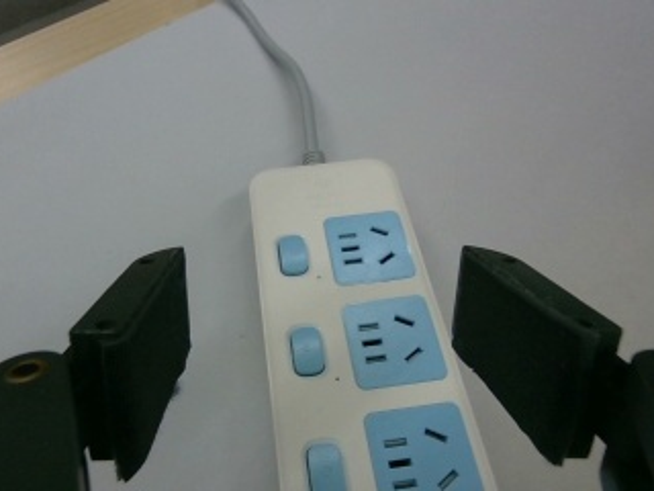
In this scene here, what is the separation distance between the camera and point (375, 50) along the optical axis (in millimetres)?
324

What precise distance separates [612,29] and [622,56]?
0.033m

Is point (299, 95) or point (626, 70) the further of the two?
point (626, 70)

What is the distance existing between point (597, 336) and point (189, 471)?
15.5 centimetres

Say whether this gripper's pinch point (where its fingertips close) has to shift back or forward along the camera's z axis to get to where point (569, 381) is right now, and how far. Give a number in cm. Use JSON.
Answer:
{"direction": "back", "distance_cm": 3.8}

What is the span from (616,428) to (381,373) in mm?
99

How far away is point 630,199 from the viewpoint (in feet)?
0.852

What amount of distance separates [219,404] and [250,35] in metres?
0.266

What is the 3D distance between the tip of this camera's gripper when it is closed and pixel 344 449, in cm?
7.4

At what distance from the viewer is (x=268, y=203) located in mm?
205

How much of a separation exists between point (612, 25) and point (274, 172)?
1.014ft

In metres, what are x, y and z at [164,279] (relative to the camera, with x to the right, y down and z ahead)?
(-0.032, 0.007, 0.084)

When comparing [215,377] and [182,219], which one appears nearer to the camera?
[215,377]

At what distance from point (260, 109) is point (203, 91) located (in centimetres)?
4.3

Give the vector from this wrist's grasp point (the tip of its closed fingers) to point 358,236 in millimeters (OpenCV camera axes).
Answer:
(13, -11, 85)

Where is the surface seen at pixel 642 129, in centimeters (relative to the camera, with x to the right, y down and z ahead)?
(19.5, -7.2, 29.2)

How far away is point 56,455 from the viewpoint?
49 mm

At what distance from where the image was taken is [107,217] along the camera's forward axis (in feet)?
0.754

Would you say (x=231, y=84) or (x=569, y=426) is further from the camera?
(x=231, y=84)

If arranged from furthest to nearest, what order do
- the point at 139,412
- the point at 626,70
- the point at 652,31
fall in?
the point at 652,31 > the point at 626,70 > the point at 139,412

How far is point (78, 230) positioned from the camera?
224mm

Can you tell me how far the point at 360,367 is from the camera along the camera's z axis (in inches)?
6.57

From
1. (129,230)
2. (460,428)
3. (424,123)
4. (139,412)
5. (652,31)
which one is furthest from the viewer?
(652,31)

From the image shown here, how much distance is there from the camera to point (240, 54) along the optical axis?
31.3cm

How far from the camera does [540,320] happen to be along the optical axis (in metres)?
0.080

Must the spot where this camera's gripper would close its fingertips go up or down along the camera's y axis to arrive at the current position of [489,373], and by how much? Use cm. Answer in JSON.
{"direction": "down", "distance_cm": 2.0}

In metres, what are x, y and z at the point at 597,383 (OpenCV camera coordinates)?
(0.043, 0.022, 0.074)
